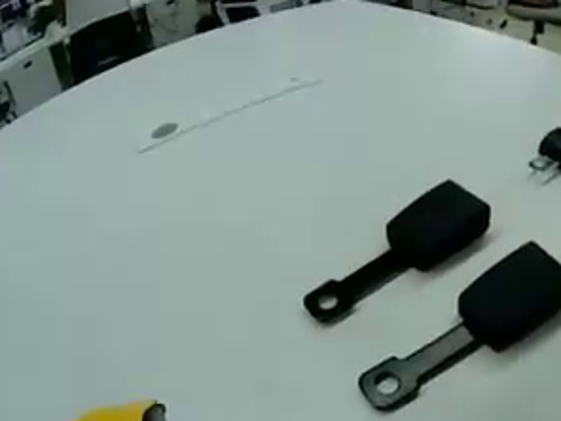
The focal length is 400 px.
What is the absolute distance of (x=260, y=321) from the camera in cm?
24.8

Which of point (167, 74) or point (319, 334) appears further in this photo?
point (167, 74)

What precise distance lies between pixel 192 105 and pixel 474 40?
0.49m

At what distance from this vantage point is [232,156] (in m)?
0.40

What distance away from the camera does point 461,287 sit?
0.24 m

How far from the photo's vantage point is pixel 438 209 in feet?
0.89

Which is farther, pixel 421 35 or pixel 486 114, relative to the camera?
pixel 421 35

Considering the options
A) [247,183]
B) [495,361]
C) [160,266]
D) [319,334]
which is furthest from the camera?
[247,183]

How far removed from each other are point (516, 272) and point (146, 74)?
676 millimetres

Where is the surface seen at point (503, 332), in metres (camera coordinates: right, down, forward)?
(0.126, 0.073, 0.199)

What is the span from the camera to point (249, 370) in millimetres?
222

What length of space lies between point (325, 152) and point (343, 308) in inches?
7.00

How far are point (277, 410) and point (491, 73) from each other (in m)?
0.52

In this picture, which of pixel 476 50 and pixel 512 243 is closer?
pixel 512 243

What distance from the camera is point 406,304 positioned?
239 millimetres

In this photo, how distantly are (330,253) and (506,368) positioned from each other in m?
0.14

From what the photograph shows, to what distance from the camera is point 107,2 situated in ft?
6.73

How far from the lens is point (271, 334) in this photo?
0.785 feet

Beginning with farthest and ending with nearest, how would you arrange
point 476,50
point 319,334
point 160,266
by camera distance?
point 476,50
point 160,266
point 319,334

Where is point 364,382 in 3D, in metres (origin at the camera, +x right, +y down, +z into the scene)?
(0.042, 0.094, 0.201)

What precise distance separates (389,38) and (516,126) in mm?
339

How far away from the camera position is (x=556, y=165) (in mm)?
316

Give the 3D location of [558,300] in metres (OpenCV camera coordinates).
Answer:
(0.168, 0.057, 0.199)
